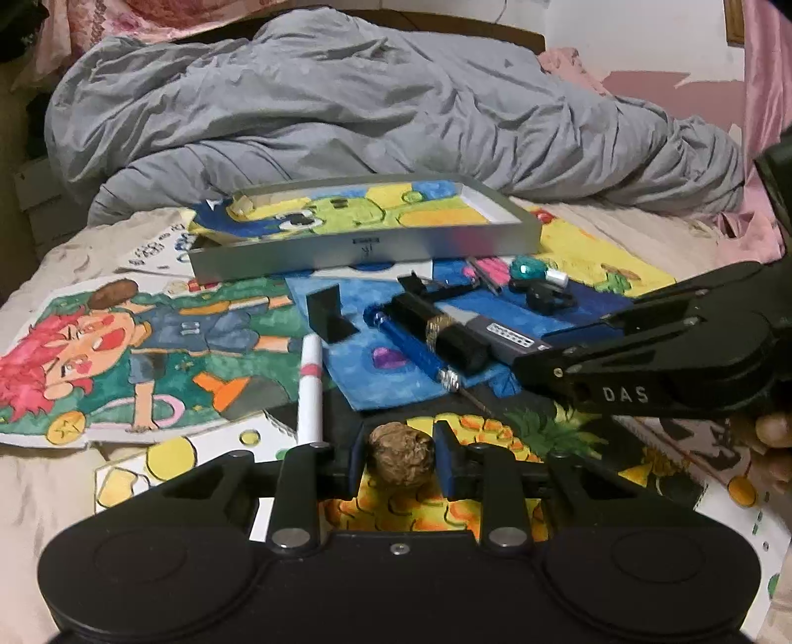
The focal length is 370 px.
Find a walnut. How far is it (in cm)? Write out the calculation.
Location: (400, 450)
Opposite edges: (401, 423), (401, 486)
Span in the image = 486 - 423 = 63 px
Real span ≈ 2.4 cm
Depth = focal length * real span / span in the image = 370 * 2.4 / 63 = 14.1 cm
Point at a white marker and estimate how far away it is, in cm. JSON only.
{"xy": [309, 403], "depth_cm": 18.2}
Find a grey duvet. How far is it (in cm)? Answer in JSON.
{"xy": [328, 92], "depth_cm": 50.1}
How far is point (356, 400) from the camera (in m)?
0.193
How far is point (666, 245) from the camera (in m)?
0.433
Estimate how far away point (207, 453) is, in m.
0.162
